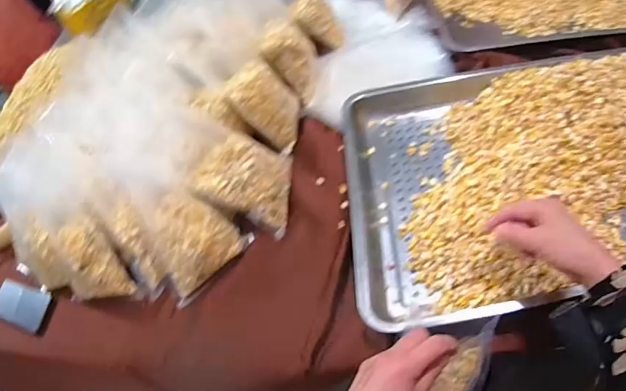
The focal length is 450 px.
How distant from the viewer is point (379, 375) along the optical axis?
373 millimetres

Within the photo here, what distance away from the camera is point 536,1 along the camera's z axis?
0.804 meters

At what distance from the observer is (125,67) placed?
2.390 feet

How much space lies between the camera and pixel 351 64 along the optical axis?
0.840m

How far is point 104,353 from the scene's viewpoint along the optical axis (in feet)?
1.912

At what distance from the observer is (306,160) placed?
71.1 centimetres

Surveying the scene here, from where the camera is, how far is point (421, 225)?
57.2cm

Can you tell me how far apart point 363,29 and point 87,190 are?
644 mm

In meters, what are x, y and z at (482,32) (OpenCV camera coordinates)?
(0.331, -0.311, 0.782)

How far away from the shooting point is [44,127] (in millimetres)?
666

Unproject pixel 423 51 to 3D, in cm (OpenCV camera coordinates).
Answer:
(21.3, -27.3, 80.6)

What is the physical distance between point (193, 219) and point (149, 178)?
0.322 feet

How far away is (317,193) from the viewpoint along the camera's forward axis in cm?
66.7

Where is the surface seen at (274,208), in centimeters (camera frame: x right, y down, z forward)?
(-5.5, 1.9, 63.5)
